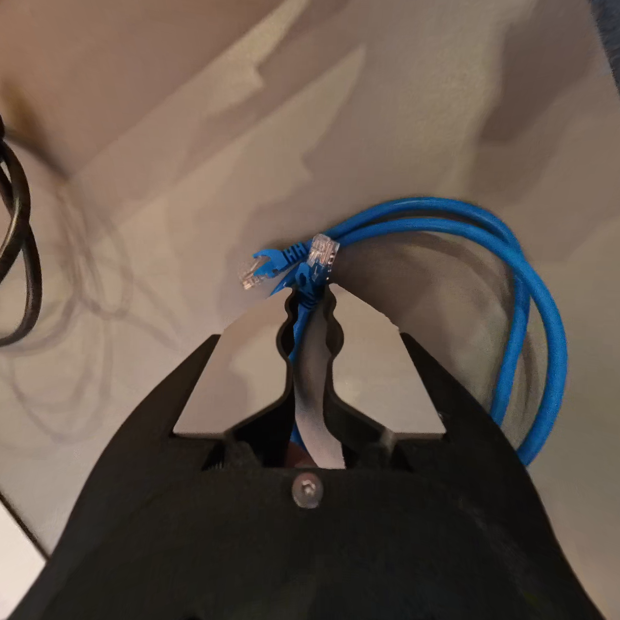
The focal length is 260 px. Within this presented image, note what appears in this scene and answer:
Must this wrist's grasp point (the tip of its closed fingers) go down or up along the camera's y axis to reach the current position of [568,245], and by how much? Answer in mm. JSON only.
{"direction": "up", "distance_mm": 21}

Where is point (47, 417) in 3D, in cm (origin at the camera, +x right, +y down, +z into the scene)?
(-18.5, 7.6, 18.4)

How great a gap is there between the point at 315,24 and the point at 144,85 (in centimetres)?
9.1

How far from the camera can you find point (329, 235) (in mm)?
136

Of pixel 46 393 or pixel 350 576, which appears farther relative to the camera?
pixel 46 393

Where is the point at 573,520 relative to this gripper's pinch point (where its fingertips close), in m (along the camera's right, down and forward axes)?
(0.156, 0.135, 0.012)

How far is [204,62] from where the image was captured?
130 millimetres

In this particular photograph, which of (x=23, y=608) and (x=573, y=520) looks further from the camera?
(x=573, y=520)

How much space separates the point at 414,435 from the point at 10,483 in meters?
0.307

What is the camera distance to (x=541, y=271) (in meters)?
0.132

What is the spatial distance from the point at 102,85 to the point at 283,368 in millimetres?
180

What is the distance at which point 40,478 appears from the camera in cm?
19.5

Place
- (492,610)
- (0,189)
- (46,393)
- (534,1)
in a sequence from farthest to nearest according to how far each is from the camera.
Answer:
(46,393), (0,189), (534,1), (492,610)

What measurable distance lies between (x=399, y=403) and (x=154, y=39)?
0.200 metres

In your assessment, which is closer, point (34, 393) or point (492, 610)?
point (492, 610)

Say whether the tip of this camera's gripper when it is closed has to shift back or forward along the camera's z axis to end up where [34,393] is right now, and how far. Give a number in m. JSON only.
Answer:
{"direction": "forward", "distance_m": 0.038}

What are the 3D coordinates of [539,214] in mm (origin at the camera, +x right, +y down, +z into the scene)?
(112, -47, 127)

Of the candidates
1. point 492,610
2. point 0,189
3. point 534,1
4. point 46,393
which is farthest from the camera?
point 46,393

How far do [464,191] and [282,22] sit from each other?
119 mm

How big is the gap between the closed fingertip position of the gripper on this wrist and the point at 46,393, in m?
0.199

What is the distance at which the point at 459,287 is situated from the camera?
0.451ft

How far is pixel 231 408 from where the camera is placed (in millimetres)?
68

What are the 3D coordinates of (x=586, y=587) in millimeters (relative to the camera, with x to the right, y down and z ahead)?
(172, 172, 161)

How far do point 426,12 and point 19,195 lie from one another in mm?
215

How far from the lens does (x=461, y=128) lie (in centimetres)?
12.4

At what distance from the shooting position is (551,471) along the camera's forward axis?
15.0cm

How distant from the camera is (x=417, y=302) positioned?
5.57 inches
